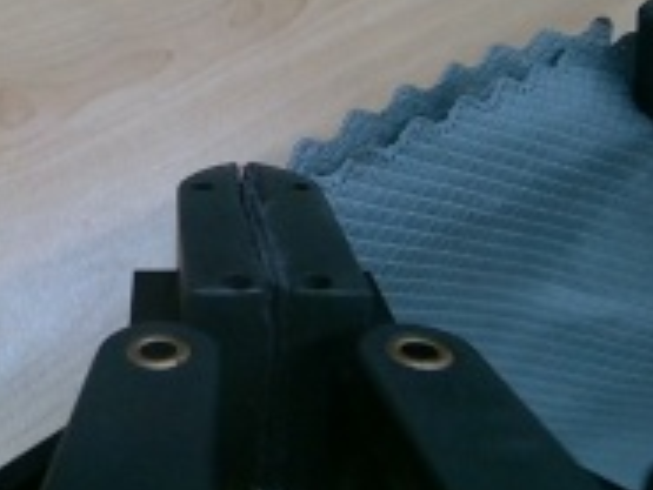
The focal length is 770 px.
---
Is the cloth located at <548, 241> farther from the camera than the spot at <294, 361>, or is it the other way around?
The cloth located at <548, 241>.
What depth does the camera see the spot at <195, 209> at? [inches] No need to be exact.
4 in.
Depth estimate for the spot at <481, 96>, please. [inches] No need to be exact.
5 in.
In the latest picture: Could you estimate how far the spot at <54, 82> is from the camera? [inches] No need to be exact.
9 in.
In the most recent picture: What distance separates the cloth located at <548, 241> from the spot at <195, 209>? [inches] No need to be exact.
3 in.
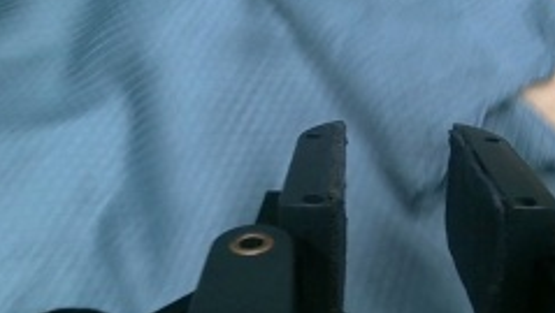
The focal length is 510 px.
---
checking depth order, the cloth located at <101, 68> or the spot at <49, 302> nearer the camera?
The spot at <49, 302>.
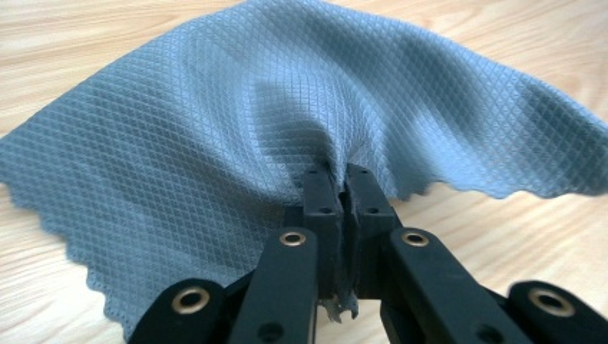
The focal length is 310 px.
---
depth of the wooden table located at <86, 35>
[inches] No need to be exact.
7 in.
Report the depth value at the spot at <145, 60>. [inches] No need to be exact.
4 in.
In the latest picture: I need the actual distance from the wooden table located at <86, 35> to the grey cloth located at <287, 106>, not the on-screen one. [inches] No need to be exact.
6 in.
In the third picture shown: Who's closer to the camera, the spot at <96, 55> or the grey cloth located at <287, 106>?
The grey cloth located at <287, 106>.
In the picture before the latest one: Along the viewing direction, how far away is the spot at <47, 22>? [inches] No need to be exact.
7 in.
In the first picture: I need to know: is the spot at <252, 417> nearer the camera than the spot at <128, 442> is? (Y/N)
N.
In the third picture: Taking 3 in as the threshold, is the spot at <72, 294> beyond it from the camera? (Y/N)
Y.
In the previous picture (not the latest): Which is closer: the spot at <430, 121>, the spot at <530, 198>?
The spot at <530, 198>.
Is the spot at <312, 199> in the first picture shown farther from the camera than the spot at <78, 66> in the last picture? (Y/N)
N.
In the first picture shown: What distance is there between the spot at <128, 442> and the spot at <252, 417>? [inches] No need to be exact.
1 in.
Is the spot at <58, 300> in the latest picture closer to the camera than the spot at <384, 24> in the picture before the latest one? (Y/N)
Y.
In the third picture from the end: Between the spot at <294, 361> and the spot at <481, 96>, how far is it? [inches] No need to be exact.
3 in.
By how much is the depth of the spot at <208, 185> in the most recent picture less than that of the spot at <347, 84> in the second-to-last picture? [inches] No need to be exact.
1 in.
